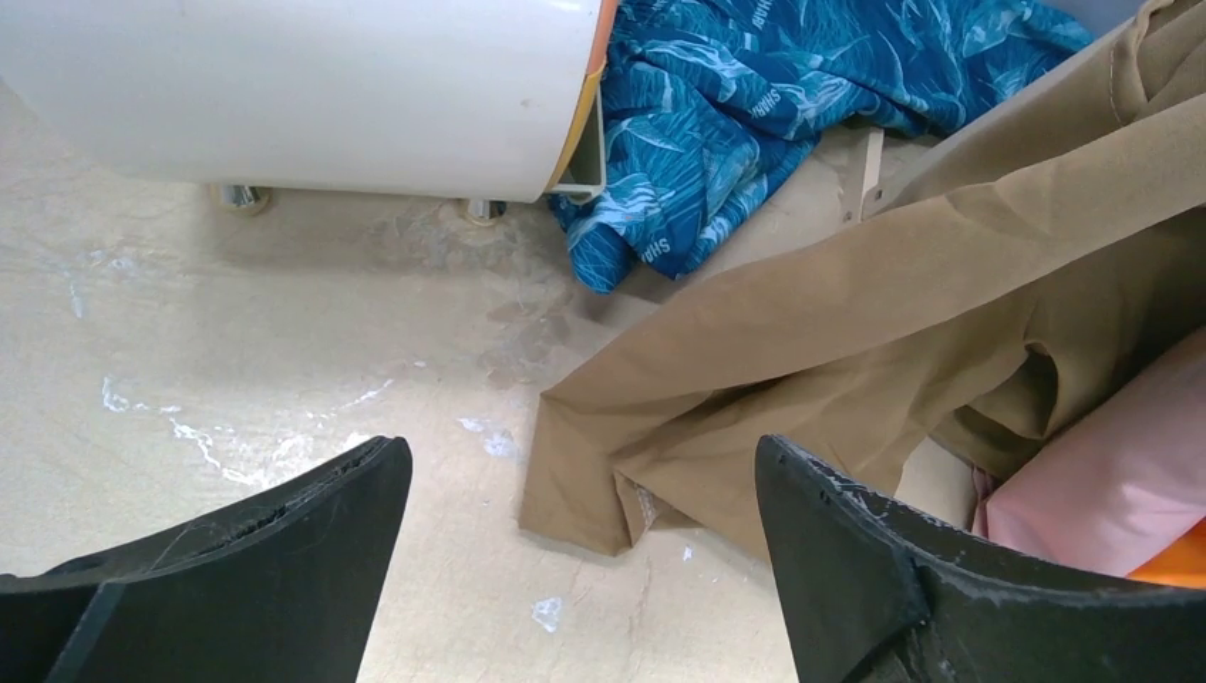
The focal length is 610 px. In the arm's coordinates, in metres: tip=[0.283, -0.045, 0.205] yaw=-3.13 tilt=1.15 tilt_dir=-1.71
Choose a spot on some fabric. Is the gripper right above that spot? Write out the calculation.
Fabric: at (738, 74)
Where the gripper would land: (484, 495)
Error right in the picture ≈ 0.126 m
Error up in the picture ≈ 0.242 m
Picture right, in the arm's axes = (cos(yaw), sin(yaw)) = (cos(-3.13), sin(-3.13)) = (-1.000, -0.012)
Picture up, in the arm's axes = (-sin(yaw), cos(yaw)) = (0.012, -1.000)
Move = error right × picture right + error up × picture up = 0.126 × (-1.000, -0.012) + 0.242 × (0.012, -1.000) = (-0.123, -0.244) m
New position = tip + move = (0.283, -0.045) + (-0.123, -0.244) = (0.160, -0.289) m
Length of the move = √((-0.123)² + (-0.244)²) = 0.273 m
Lined up (within 0.02 m)? 0.273 ≥ 0.02, so no
